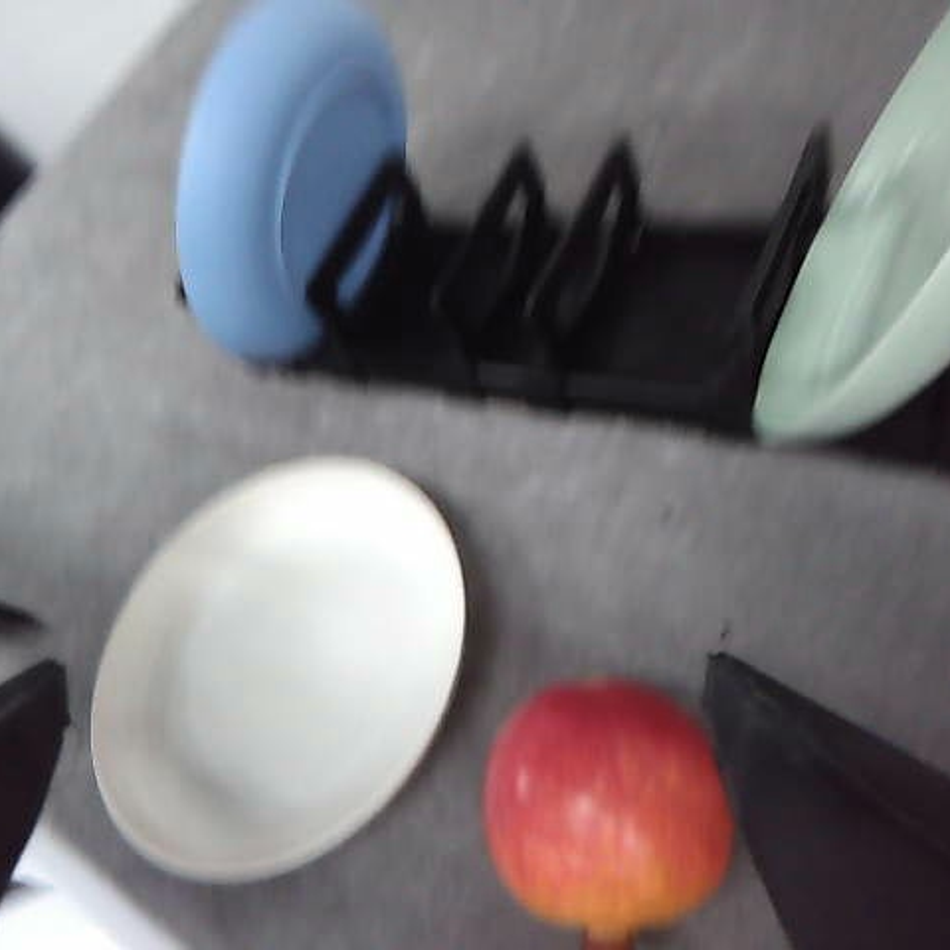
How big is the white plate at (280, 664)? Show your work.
Actual size ≈ 20.0 cm
Opposite edges: (178, 872), (379, 468)
Size in pixels = √((379 - 178)² + (872 - 468)²) = 451 px
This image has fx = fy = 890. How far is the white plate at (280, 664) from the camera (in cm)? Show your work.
Depth = focal length · actual size / size in pixels = 890 · 20.0 / 451 = 39.5 cm
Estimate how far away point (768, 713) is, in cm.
9.6
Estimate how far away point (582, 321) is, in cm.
44.6
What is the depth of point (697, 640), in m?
0.35
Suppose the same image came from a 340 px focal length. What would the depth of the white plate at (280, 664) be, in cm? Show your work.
Depth = focal length · actual size / size in pixels = 340 · 20.0 / 451 = 15.1 cm
